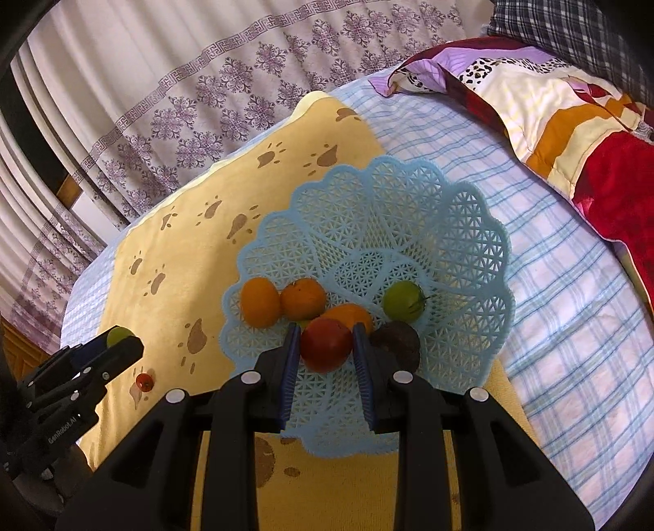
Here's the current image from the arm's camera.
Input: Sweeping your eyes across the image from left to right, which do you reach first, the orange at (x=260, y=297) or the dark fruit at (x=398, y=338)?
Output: the orange
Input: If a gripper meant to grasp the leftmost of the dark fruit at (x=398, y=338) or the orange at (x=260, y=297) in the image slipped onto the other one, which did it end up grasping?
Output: the dark fruit
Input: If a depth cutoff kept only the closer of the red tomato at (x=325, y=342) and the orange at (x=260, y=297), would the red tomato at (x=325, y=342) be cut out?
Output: no
